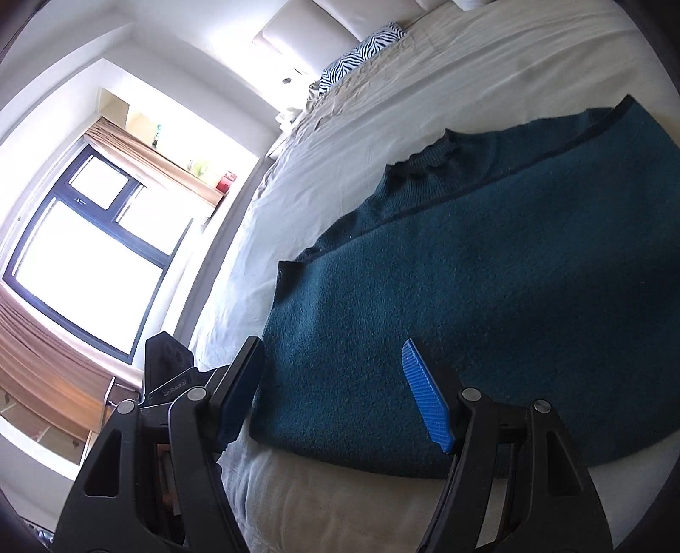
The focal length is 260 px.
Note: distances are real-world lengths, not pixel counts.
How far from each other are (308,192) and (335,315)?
378mm

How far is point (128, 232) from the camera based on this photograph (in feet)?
7.745

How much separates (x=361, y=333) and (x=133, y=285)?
3127mm

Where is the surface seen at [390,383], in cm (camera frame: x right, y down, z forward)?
(4.8, 9.0, 20.5)

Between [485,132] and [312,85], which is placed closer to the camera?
[485,132]

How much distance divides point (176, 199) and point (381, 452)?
3247mm

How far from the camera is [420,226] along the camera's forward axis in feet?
0.834

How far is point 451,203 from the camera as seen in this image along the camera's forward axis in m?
0.238

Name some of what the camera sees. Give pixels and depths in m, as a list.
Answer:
- teal sweater (489, 298): 0.172 m

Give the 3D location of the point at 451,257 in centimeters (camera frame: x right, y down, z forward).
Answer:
(10.3, -1.6, 21.3)

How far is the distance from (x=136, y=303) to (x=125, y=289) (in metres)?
0.211

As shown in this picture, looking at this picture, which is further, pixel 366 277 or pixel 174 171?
pixel 174 171

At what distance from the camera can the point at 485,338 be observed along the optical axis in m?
0.163

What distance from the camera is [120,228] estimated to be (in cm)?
229.4

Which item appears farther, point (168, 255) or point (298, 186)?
point (168, 255)

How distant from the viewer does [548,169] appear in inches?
6.58

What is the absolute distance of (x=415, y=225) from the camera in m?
0.259

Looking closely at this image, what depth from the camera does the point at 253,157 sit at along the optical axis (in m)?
2.268
